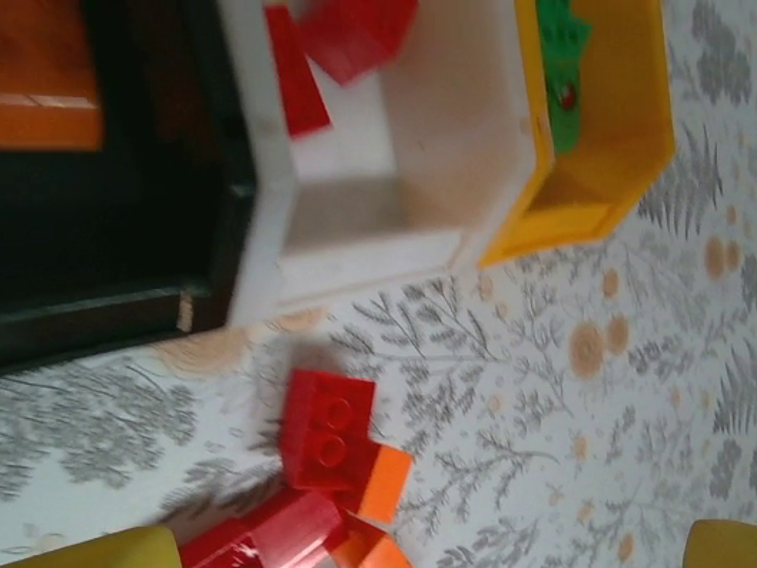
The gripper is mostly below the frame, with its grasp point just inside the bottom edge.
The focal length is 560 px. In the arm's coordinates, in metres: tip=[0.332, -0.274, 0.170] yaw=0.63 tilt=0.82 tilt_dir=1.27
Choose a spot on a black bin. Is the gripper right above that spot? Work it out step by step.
Black bin: at (88, 243)
Where the gripper would land: (164, 438)
Offset right in the picture ≈ -0.026 m
Offset up in the picture ≈ 0.072 m
Picture right, in the arm's axes = (cos(yaw), sin(yaw)) = (cos(0.63), sin(0.63)) = (0.808, 0.589)
Picture up, in the arm's axes = (-sin(yaw), cos(yaw)) = (-0.589, 0.808)
Move = offset right · picture right + offset up · picture up = -0.026 · (0.808, 0.589) + 0.072 · (-0.589, 0.808) = (-0.063, 0.043) m
Goal = tip + move = (0.332, -0.274) + (-0.063, 0.043) = (0.269, -0.231) m
Length of the move = √((-0.063)² + 0.043²) = 0.076 m
Lined up (within 0.02 m)? 0.076 ≥ 0.02, so no
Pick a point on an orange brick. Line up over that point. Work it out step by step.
Orange brick: at (30, 79)
Where the gripper would land: (164, 438)
Offset right in the picture ≈ -0.043 m
Offset up in the picture ≈ 0.116 m
Picture right, in the arm's axes = (cos(yaw), sin(yaw)) = (cos(0.63), sin(0.63)) = (0.808, 0.589)
Picture up, in the arm's axes = (-sin(yaw), cos(yaw)) = (-0.589, 0.808)
Move = offset right · picture right + offset up · picture up = -0.043 · (0.808, 0.589) + 0.116 · (-0.589, 0.808) = (-0.103, 0.068) m
Goal = tip + move = (0.332, -0.274) + (-0.103, 0.068) = (0.229, -0.206) m
Length of the move = √((-0.103)² + 0.068²) = 0.123 m
Already lined up (within 0.02 m)? 0.123 ≥ 0.02, so no
